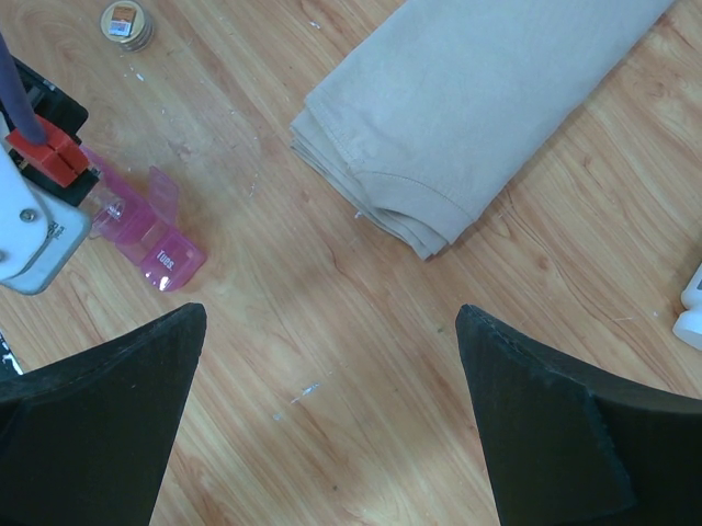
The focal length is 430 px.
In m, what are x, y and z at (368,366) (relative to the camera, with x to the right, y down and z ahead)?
(0.015, 0.077, 0.311)

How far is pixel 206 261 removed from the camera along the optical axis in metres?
0.330

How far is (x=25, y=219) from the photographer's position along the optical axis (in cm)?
16.5

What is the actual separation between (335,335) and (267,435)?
88 millimetres

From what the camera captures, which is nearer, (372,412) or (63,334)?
(372,412)

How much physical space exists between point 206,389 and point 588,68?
36.2 centimetres

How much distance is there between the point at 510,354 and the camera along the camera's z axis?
0.336 feet

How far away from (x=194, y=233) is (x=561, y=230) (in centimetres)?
27.7

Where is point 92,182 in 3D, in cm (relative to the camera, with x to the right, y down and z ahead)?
(-10.8, -3.3, 17.9)

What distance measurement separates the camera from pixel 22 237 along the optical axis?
165 millimetres

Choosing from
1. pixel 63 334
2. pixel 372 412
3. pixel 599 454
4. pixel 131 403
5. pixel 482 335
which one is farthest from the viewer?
pixel 63 334

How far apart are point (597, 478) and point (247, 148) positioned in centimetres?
32.1

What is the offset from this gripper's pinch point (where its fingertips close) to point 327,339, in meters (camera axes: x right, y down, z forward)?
(-0.009, 0.039, 0.167)

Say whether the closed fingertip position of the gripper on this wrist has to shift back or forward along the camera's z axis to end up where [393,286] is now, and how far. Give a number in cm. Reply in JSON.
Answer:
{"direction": "forward", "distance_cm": 16.7}

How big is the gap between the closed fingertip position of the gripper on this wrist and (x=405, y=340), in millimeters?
173

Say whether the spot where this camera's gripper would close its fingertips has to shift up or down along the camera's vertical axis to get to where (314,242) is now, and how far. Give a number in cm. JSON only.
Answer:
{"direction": "up", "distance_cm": 3.3}

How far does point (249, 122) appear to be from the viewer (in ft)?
1.118

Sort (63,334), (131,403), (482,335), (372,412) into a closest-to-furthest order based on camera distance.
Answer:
(131,403)
(482,335)
(372,412)
(63,334)

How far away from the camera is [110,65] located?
1.174 ft

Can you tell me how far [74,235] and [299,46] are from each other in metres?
0.246

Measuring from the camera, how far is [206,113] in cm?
34.5

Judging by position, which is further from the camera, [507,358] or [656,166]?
[656,166]

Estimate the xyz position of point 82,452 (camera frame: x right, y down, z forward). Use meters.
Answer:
(-0.052, 0.038, 0.083)

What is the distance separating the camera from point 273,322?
0.321m

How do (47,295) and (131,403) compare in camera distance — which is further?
(47,295)

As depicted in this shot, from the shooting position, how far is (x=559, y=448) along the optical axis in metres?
0.079

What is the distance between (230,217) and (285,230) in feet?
0.148
